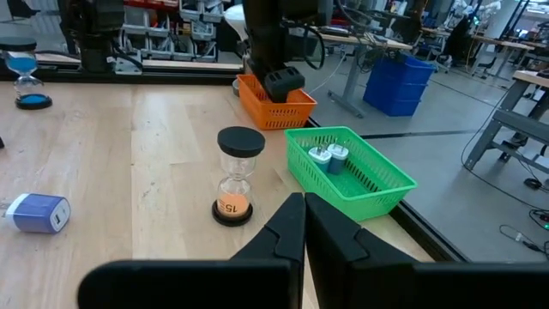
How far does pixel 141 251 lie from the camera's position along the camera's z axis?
26.5cm

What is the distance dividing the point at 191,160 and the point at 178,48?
7.192 ft

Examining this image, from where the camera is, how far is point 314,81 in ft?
13.091

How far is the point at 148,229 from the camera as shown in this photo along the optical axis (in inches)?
11.37

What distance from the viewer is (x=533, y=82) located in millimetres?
2091

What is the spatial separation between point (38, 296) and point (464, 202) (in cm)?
249.7

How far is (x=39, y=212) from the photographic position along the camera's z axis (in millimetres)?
251

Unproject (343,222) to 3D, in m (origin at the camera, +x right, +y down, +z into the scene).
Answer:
(0.019, 0.018, 0.077)

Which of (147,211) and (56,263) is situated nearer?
(56,263)

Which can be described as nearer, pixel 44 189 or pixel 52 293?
pixel 52 293

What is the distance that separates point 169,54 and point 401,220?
226.4 centimetres

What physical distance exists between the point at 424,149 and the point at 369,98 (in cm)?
111.6

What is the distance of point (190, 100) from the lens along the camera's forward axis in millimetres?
587

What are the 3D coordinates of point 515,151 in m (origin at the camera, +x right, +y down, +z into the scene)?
(2.202, -0.049, 2.507)

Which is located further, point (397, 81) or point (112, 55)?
point (397, 81)

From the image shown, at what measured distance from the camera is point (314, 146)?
434 millimetres

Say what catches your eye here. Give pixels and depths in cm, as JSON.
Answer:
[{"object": "purple-and-white charger", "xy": [34, 213], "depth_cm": 24.9}]

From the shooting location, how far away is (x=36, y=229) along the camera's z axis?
255mm
